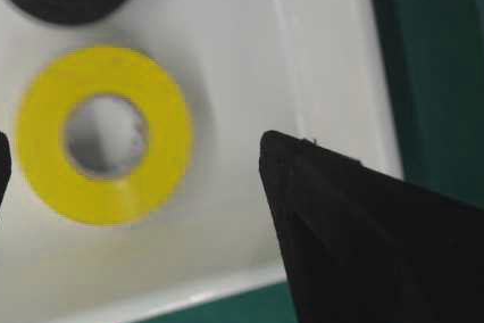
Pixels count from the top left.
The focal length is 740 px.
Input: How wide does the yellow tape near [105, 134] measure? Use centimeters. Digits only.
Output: 7.2
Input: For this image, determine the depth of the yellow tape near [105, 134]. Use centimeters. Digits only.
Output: 31.8
